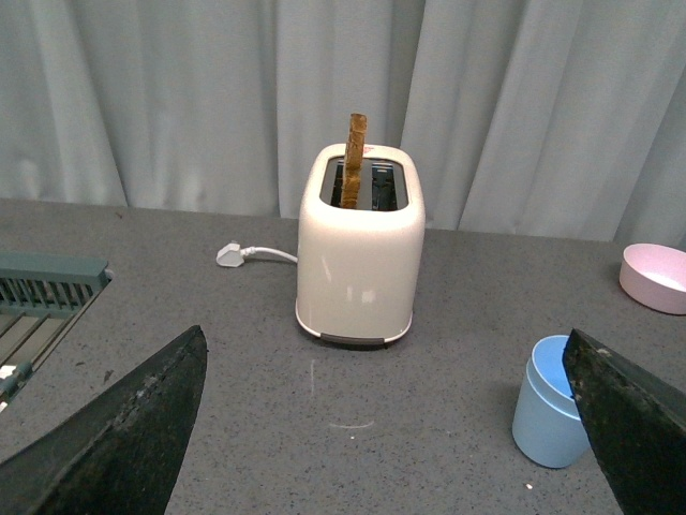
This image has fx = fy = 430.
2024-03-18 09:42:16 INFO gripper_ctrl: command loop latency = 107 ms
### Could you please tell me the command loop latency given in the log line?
107 ms

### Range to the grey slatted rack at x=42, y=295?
60.8 cm

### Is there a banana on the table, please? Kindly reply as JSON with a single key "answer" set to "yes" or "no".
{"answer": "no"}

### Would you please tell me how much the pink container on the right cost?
I can't tell from the photo.

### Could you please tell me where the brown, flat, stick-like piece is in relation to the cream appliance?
The brown piece is sticking up out of the top of the cream appliance.

